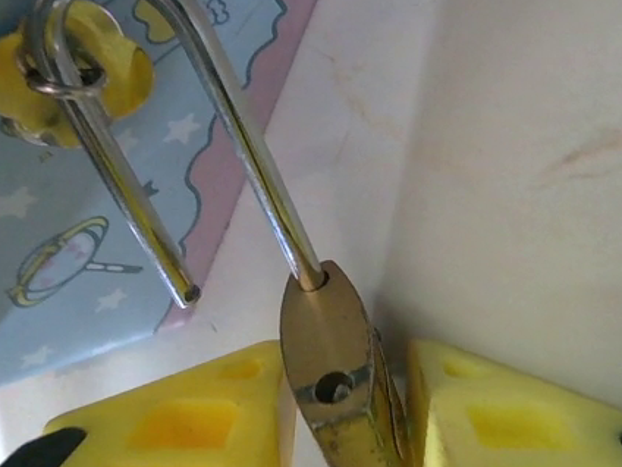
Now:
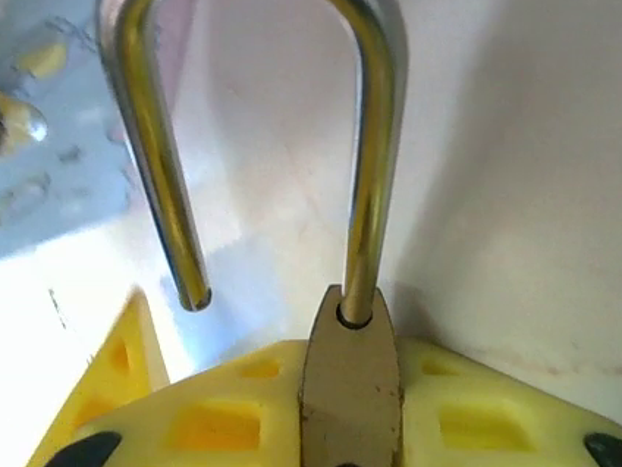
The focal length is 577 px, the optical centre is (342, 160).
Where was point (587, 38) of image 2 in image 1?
out of view
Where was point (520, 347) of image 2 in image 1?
[619, 117]
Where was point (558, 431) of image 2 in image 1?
on the gripper
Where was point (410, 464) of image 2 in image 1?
on the gripper
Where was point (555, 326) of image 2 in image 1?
out of view
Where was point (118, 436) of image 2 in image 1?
on the gripper
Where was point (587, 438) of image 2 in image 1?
on the gripper
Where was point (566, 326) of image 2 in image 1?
out of view
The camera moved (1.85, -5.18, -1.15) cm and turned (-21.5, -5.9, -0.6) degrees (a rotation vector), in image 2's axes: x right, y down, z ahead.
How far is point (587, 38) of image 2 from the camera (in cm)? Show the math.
Match in image 1: out of view, so can't triangulate
Depth: about 5.0 cm
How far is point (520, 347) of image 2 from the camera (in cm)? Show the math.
Match in image 1: (619, 117)
Lens distortion: small
Corrected for the turn = (619, 117) rotated by (21.5, 5.9, 0.6) degrees = (735, -125)
Disparity in y = -125 - 347 = -472 px
Pixels from centre = -125 - 160 = -285 px
Depth = (focal length * move down - pixels from centre * move ahead) / disparity = (577 * (-5.18) - (-285) * (-1.15)) / (-472) = (-2988.86 - 327.75) / (-472) = -3316.61 / (-472) = 7.0 cm
